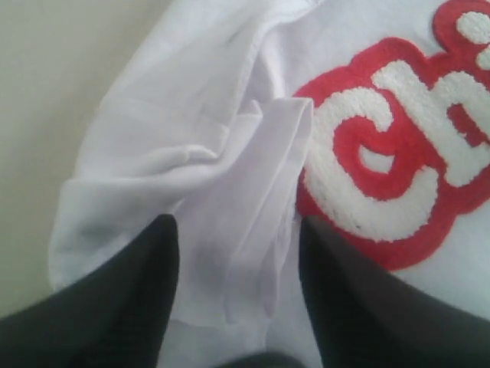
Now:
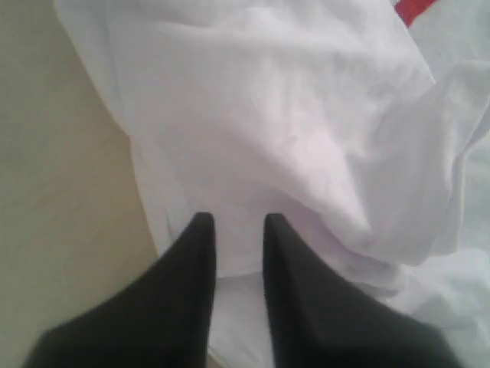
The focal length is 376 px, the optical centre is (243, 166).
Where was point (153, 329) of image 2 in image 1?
on the gripper
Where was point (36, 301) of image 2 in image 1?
out of view
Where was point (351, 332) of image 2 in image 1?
on the gripper
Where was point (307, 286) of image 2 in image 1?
on the gripper
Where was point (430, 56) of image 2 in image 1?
out of view
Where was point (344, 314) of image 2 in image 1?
on the gripper
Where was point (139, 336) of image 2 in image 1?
on the gripper
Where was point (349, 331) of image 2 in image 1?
on the gripper
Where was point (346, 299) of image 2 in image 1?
on the gripper
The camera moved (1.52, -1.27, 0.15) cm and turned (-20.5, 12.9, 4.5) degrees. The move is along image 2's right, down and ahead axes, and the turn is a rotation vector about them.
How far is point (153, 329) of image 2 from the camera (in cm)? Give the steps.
Same point in image 1: it moves with the camera, so can't triangulate
Depth ≈ 6.4 cm
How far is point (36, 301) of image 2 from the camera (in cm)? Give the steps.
Same point in image 1: out of view, so can't triangulate
Depth ≈ 16.1 cm
